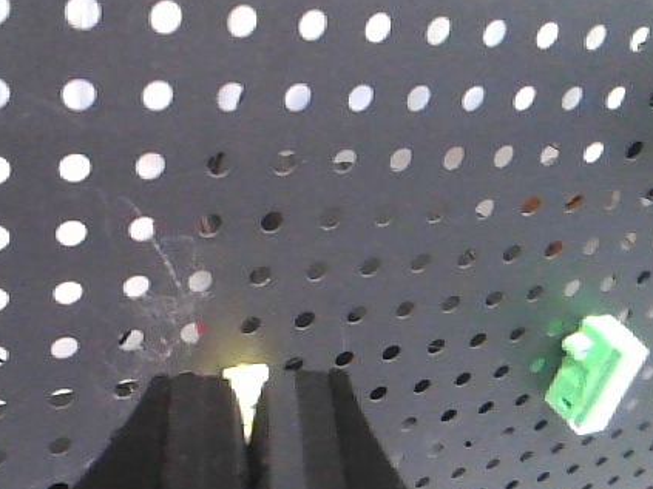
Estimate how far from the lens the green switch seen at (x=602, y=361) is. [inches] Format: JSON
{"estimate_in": 9.7}
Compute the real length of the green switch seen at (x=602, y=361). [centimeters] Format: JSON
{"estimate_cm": 3.8}
